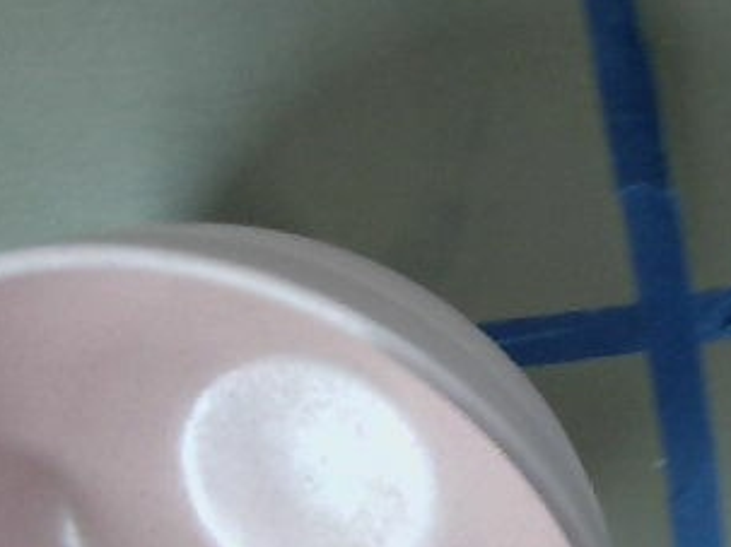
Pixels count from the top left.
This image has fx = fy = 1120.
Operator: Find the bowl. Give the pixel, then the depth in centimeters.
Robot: (117, 509), 20.5 cm
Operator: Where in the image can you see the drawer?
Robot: Not in view.
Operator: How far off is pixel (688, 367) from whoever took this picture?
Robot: 20.2 cm.
